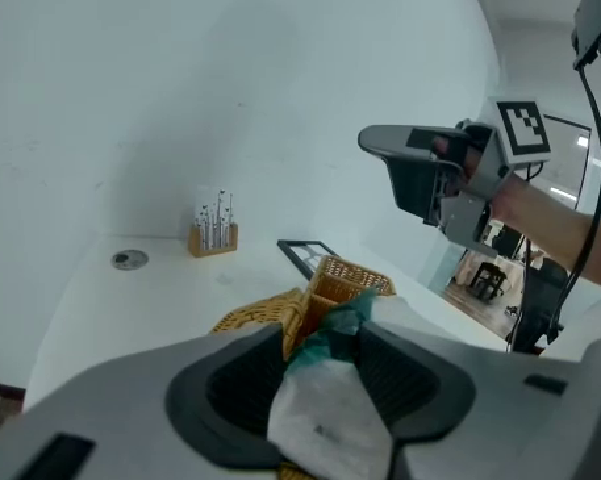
Could you estimate how far the spot at pixel 385,208 is from the camera?
approx. 71.3 centimetres

Depth reading at the spot at pixel 491,138?
approx. 10.8 centimetres

How far is the spot at pixel 253,86 from the spot at pixel 433,274?
approx. 162.3 centimetres

